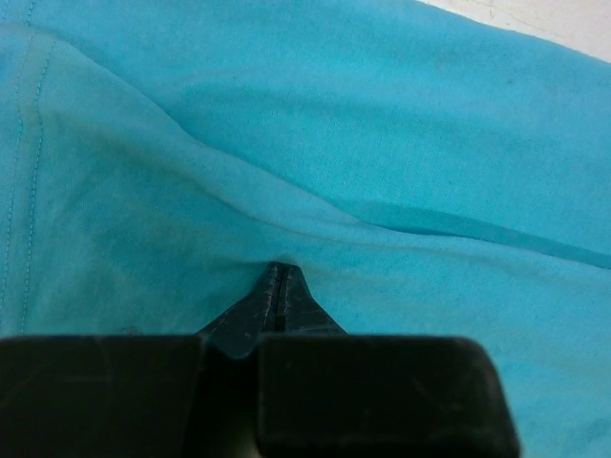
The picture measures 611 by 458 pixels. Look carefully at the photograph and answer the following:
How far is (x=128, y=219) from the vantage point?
0.137 metres

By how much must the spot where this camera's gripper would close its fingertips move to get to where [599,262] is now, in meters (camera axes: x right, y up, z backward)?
(0.128, 0.004, -0.002)

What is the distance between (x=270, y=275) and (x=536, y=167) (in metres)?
0.112

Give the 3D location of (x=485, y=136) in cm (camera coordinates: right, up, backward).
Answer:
(7.2, 3.7, -14.2)

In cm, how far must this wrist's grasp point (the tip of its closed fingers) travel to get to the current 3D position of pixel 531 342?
10.3

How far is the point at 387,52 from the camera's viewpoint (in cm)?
13.8

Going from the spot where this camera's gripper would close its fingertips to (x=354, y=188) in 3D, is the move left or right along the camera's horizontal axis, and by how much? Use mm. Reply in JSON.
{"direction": "right", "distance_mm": 27}

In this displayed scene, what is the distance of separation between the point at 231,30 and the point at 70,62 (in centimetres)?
5.7

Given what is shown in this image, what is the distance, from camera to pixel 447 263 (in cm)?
14.4

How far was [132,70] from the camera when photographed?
5.21 inches

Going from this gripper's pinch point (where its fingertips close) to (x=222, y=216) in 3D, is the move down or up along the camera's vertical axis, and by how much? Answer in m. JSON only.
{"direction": "up", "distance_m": 0.023}

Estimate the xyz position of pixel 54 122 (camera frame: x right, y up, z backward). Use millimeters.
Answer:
(-85, 38, -129)

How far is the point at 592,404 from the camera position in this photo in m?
0.156

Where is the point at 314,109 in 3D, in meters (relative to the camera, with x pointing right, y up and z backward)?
(0.006, 0.045, -0.137)

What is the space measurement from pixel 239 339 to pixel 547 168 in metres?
0.138

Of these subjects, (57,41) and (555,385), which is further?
(555,385)

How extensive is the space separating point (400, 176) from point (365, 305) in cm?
5.1

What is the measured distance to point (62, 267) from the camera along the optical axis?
0.137 m

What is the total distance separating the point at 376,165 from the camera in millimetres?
141

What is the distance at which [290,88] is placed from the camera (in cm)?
13.5

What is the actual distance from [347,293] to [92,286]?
96mm

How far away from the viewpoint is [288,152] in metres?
0.139

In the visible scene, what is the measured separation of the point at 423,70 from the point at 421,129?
2.2 centimetres
